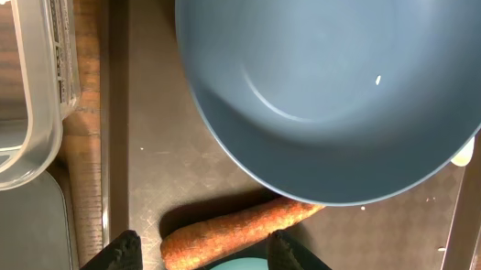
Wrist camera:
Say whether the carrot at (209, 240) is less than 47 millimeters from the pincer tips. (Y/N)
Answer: N.
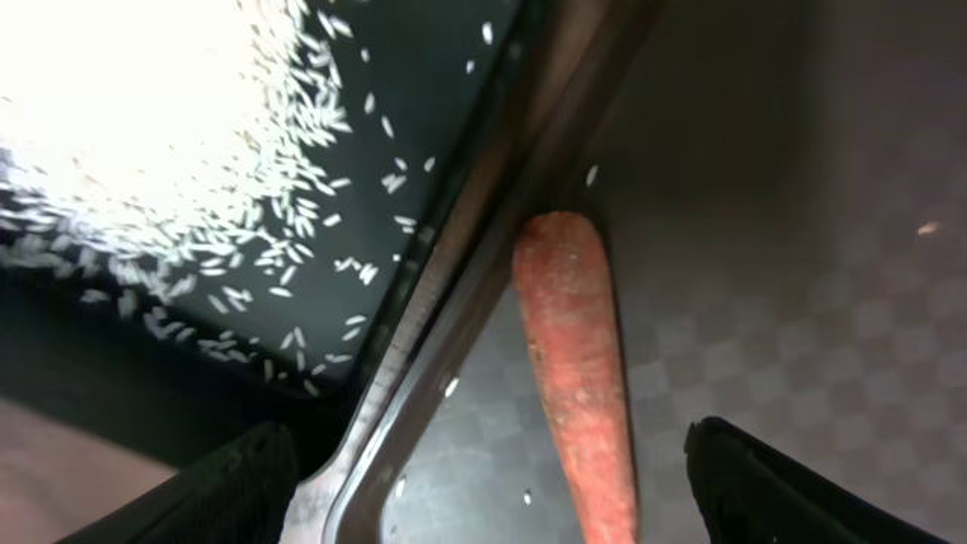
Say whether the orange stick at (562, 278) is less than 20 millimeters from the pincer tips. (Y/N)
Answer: N.
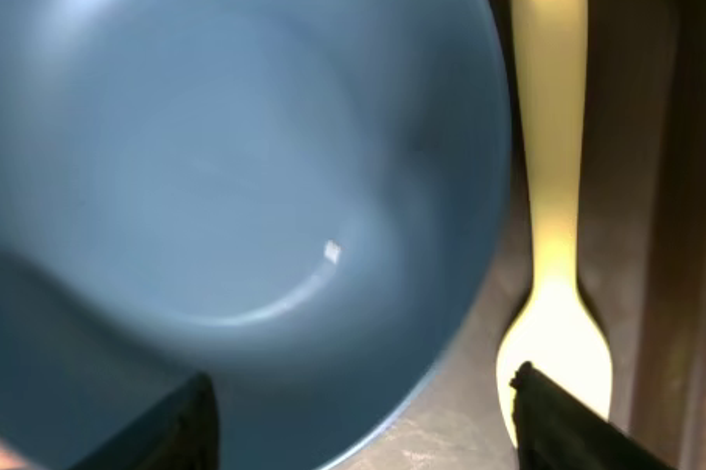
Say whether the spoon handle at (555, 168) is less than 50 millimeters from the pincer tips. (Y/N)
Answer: N.
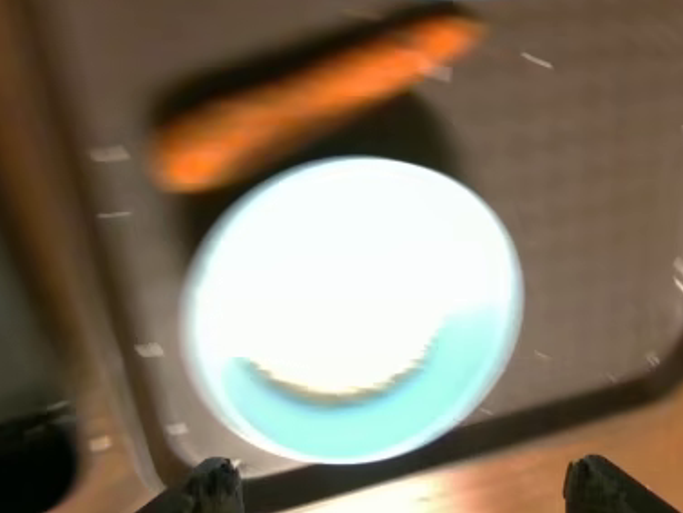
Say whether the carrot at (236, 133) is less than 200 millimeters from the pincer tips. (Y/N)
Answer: Y.
